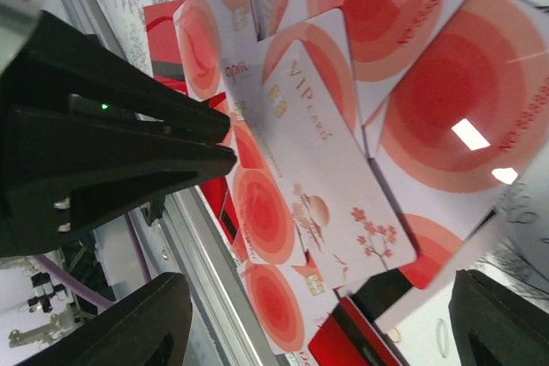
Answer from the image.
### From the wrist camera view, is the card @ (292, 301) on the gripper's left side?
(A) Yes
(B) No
(A)

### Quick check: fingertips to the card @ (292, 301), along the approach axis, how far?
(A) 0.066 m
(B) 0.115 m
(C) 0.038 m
(A)

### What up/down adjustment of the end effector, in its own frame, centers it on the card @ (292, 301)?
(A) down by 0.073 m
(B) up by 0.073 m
(A)

